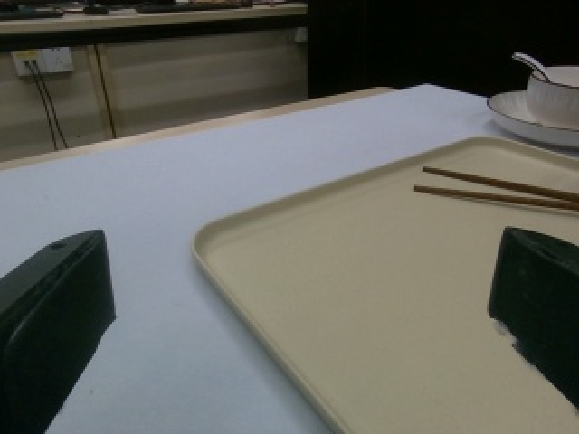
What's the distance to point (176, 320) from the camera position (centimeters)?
Somewhere near 22.7 centimeters.
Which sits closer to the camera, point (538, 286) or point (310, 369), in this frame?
The nearer one is point (538, 286).
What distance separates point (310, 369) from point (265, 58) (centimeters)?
Close to 169.8 centimeters.
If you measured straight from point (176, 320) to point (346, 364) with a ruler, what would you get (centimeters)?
Looks like 9.9 centimeters.
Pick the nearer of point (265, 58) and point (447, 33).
Point (447, 33) is closer to the camera.
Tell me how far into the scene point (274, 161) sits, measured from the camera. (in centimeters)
It's about 42.4 centimeters away.
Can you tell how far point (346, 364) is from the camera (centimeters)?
About 20.2 centimeters.
